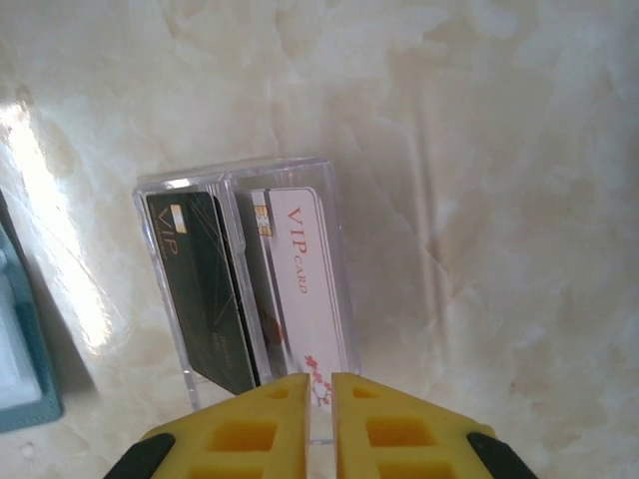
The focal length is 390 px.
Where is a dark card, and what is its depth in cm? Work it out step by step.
Pixel: (190, 230)
Endpoints: (180, 194), (228, 390)
Span in the image = √((228 − 180)² + (390 − 194)²) = 202 px
Actual span ≈ 8.2 cm
Depth = focal length × actual span / span in the image = 390 × 8.2 / 202 = 15.8 cm
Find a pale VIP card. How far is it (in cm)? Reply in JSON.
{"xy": [290, 214], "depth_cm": 13.0}
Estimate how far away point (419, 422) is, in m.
0.069
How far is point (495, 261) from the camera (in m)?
0.197
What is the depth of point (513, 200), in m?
0.190
